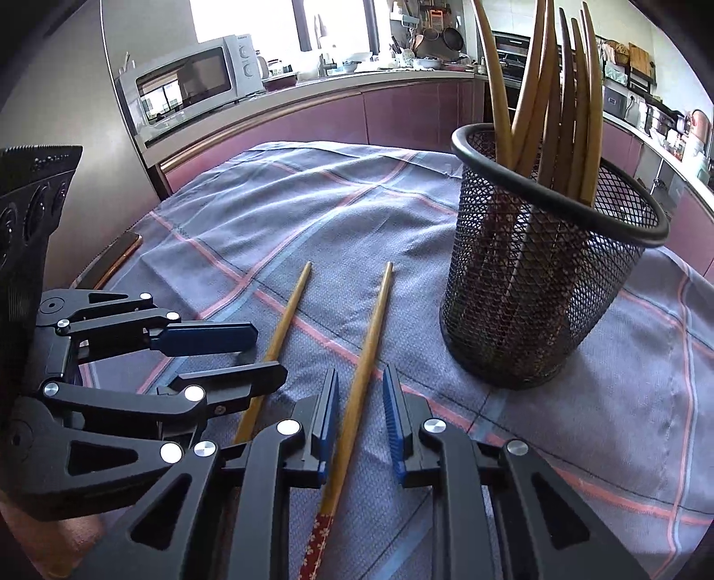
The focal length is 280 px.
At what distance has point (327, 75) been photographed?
41.11 inches

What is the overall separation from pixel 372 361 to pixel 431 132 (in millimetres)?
1577

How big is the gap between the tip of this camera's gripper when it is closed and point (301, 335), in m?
0.04

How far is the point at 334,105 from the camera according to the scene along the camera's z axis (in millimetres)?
693

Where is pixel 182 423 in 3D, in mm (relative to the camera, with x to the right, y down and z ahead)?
(-58, 38, 72)

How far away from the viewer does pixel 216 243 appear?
213 millimetres

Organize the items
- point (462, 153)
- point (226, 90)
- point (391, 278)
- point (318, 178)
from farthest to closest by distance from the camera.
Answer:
1. point (226, 90)
2. point (318, 178)
3. point (391, 278)
4. point (462, 153)

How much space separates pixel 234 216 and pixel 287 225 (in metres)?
0.07

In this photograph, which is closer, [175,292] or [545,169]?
[545,169]

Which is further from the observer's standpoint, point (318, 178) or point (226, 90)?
point (226, 90)

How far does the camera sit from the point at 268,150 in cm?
35.6

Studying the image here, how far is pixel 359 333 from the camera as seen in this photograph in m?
0.14

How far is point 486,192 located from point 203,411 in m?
0.12

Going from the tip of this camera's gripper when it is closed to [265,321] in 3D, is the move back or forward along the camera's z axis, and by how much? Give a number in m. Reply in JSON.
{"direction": "forward", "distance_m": 0.028}

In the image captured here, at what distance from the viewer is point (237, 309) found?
16.6 centimetres

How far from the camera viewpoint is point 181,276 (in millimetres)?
192

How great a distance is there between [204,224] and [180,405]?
0.23m

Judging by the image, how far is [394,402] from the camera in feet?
0.31

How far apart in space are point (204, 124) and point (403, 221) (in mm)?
567

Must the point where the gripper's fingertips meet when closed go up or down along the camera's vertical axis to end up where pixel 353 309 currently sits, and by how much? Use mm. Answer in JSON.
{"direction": "up", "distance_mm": 36}

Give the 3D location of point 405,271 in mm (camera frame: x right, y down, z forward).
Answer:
(29, -23, 168)

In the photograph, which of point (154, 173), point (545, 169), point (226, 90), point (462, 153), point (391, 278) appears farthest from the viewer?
point (226, 90)

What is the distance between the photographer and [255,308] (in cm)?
16.4

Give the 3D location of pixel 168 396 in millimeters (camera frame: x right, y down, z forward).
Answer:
(-67, 31, 76)

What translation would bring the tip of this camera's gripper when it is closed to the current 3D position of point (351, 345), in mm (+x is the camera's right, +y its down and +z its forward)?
(-5, -17, 11)

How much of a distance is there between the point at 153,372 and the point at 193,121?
75.7cm

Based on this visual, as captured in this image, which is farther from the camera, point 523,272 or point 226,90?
point 226,90
